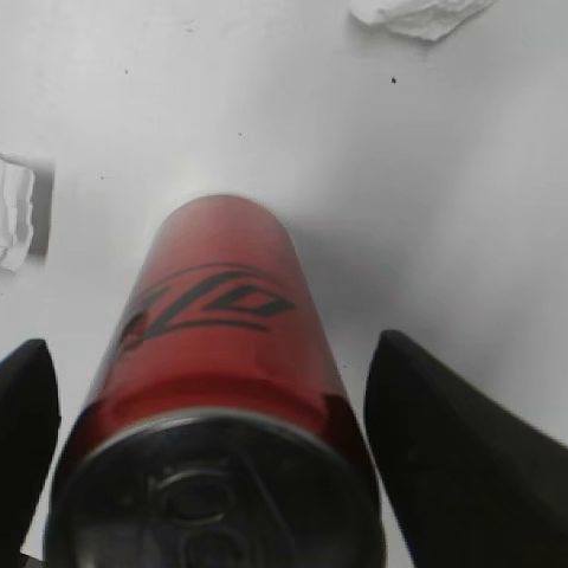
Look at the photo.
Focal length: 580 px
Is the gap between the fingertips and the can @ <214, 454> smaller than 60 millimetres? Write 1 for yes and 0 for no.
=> 1
